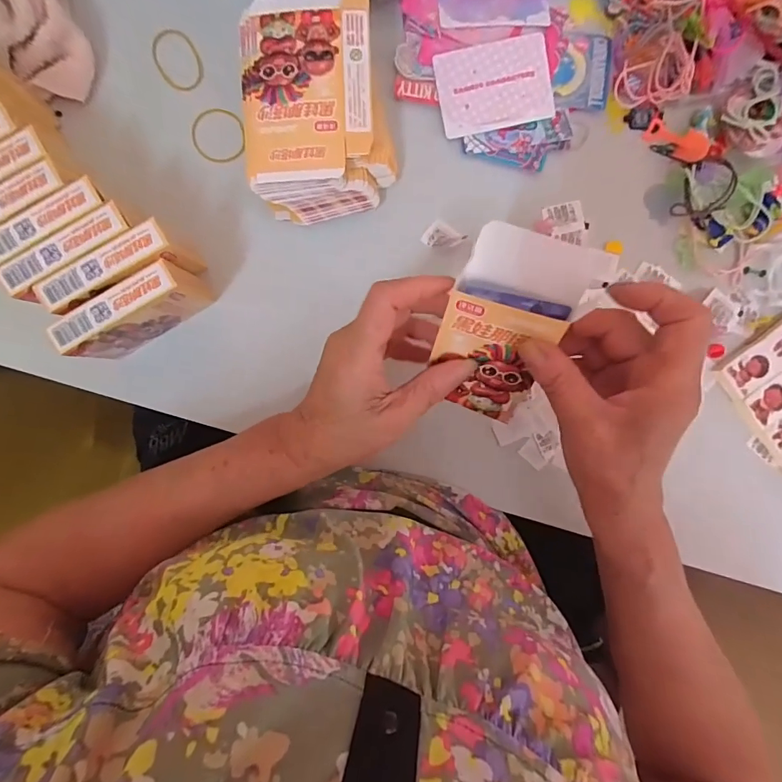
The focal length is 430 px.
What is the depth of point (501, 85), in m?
0.334
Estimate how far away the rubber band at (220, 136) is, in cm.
34.3
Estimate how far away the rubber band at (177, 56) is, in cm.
34.1
